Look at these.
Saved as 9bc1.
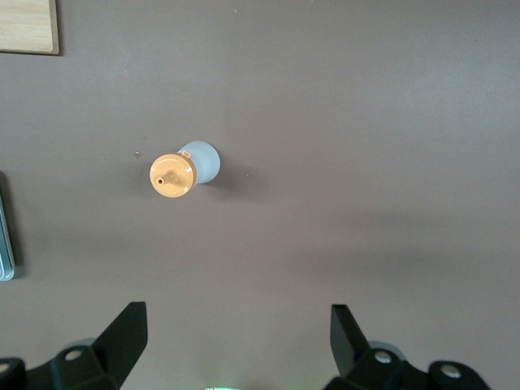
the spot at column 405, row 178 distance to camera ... 21 inches
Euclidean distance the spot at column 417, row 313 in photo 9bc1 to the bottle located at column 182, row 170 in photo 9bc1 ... 20 inches
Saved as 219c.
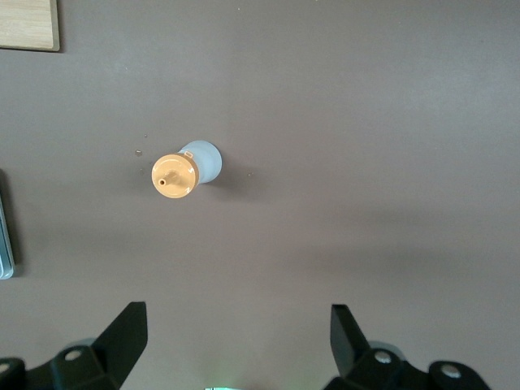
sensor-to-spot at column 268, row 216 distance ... 22 inches
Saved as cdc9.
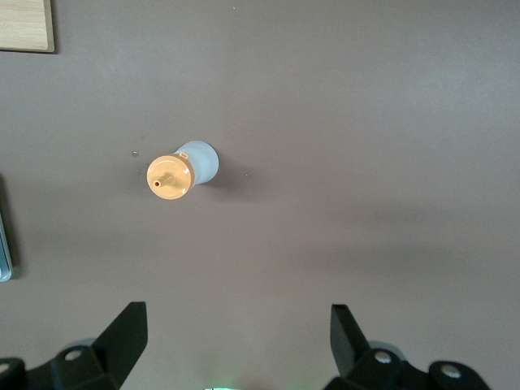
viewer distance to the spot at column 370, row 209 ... 21 inches
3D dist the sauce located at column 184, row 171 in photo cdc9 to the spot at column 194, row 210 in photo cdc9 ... 7 inches
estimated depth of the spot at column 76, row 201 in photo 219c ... 22 inches
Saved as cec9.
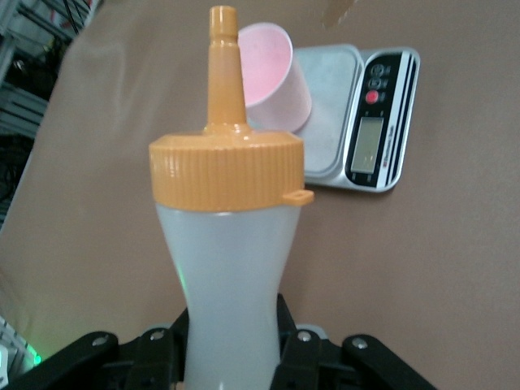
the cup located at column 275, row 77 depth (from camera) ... 10 inches
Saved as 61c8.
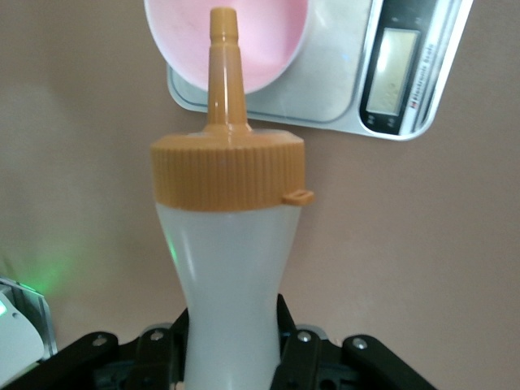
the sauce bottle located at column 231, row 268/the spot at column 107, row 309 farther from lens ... the spot at column 107, row 309
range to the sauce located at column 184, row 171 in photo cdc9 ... 14 inches
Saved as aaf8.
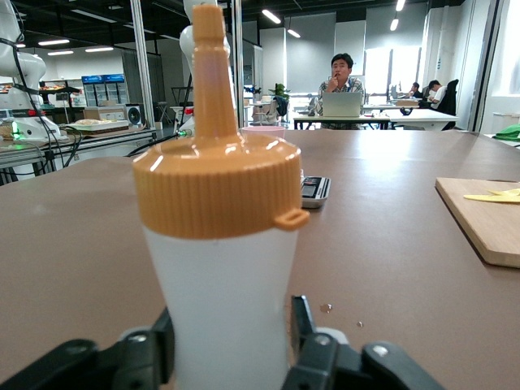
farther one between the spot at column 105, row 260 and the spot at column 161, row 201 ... the spot at column 105, row 260
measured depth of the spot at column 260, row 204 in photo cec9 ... 3 inches
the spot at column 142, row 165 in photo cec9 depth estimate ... 19 inches
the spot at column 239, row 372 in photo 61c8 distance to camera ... 4 inches
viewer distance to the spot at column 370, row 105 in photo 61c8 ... 9 inches
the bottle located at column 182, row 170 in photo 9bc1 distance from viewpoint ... 15 inches
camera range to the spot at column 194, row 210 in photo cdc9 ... 21 inches
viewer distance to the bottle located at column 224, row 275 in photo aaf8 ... 4 inches
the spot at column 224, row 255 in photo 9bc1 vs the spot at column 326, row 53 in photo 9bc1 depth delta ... 3 inches
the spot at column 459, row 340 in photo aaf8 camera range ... 9 inches
